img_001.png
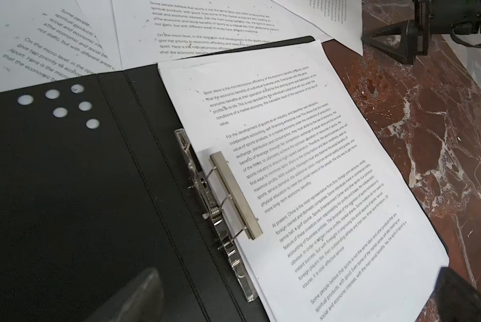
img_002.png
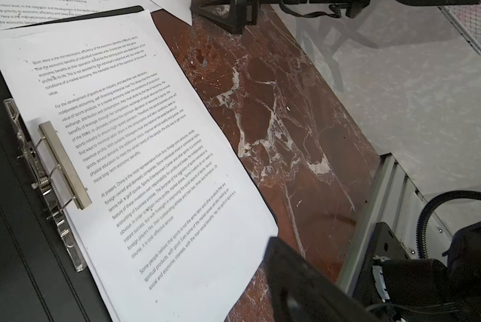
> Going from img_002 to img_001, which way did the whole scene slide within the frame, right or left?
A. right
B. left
A
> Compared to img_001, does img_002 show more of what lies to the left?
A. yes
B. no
B
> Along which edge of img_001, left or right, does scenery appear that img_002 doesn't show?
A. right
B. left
B
